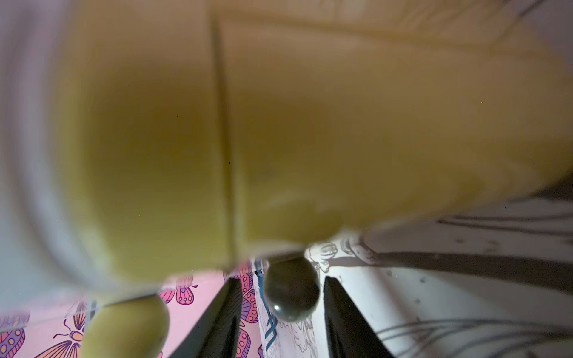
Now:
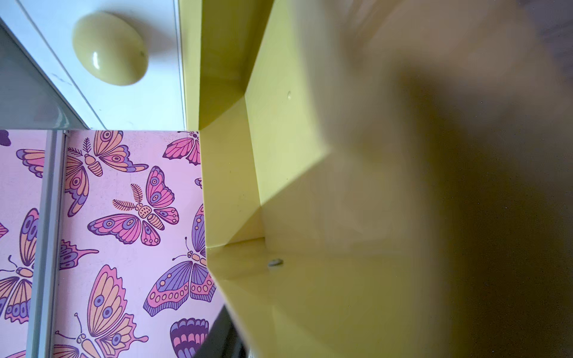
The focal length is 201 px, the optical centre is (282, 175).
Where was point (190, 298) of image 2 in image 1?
out of view
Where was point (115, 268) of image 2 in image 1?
hidden
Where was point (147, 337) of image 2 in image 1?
out of view
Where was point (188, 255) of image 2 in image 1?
hidden
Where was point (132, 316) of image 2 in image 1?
out of view
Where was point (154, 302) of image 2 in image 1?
out of view
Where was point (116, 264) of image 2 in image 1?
hidden
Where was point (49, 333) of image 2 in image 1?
out of view
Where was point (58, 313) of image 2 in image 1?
out of view
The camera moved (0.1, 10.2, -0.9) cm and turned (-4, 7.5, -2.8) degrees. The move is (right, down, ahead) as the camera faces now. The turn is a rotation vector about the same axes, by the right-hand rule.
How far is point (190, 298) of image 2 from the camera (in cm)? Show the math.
Match in image 1: out of view, so can't triangulate
Estimated depth: about 54.7 cm
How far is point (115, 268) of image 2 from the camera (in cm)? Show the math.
Match in image 1: hidden, so can't triangulate
Estimated depth: about 50.8 cm
